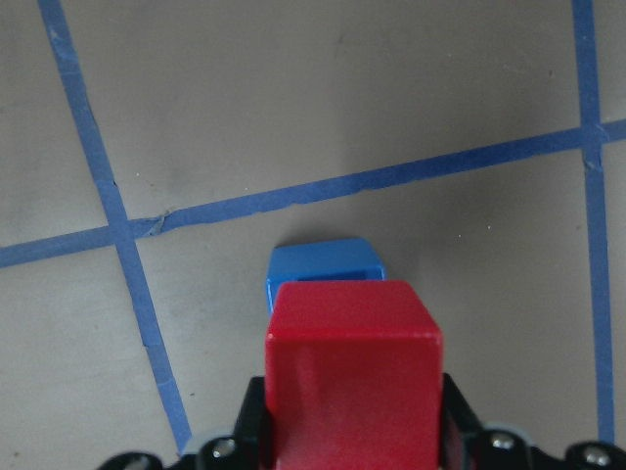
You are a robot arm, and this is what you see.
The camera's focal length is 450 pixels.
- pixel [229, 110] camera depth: 21 centimetres.
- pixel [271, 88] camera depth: 21 centimetres.
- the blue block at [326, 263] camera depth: 19 centimetres.
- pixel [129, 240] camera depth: 23 centimetres.
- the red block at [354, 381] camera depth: 13 centimetres.
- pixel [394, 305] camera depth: 15 centimetres.
